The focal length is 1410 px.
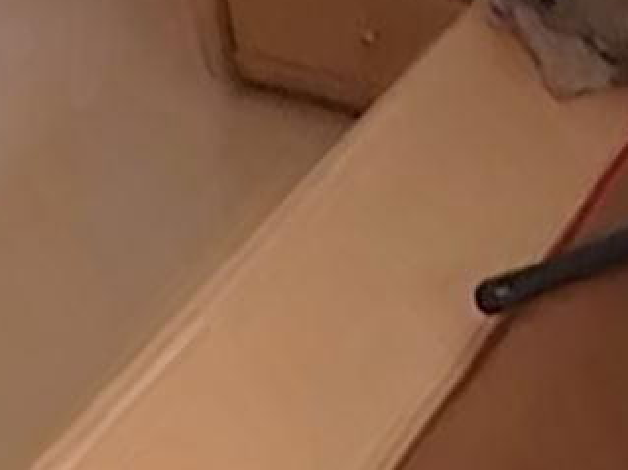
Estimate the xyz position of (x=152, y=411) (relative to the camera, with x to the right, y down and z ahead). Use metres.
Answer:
(-0.115, 0.128, 1.033)

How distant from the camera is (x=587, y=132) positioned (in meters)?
1.041

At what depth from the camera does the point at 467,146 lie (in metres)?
1.108

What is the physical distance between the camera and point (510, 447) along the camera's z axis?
2.656 feet

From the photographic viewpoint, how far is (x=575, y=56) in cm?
111.2

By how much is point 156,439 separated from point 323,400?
0.464ft

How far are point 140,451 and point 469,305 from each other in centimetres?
26.4

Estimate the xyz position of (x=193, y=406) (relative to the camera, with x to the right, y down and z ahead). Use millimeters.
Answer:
(-85, 123, 1026)

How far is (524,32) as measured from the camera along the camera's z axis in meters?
1.144

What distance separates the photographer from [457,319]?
0.916 m

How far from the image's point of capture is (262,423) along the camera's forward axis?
96.9cm

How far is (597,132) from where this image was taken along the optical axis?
1.040 meters

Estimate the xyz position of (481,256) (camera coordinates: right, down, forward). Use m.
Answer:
(0.113, 0.014, 0.947)

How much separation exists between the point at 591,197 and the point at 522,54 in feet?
0.603

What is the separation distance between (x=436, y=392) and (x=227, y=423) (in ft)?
0.587

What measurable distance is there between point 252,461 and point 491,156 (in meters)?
0.302

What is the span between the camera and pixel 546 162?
103.2cm
